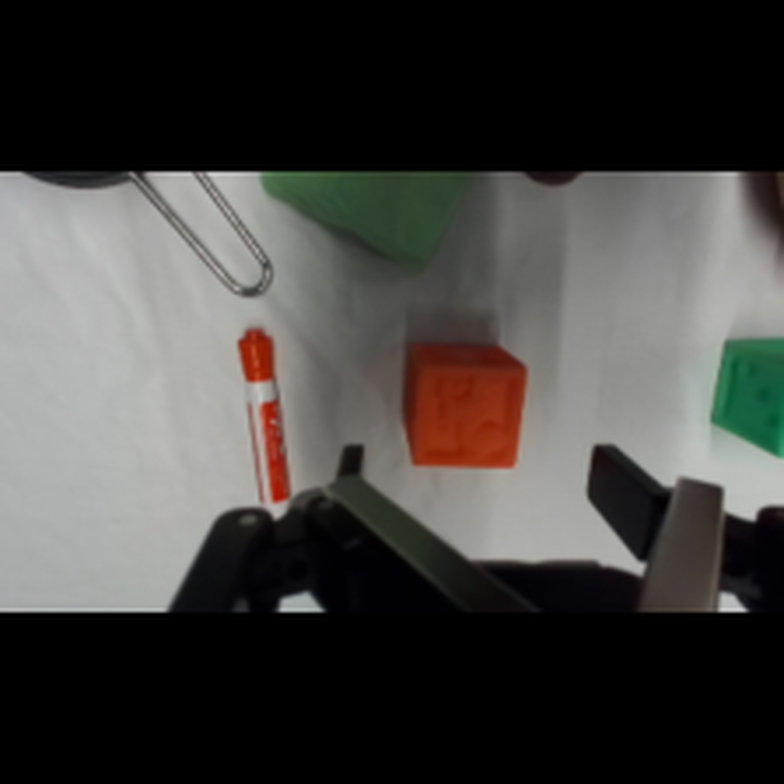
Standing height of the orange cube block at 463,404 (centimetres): 4.7
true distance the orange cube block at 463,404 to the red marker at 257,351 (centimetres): 11.8
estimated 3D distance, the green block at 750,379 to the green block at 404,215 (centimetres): 22.0
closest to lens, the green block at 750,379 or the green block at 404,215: green block at 404,215
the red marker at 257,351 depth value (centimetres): 23.8
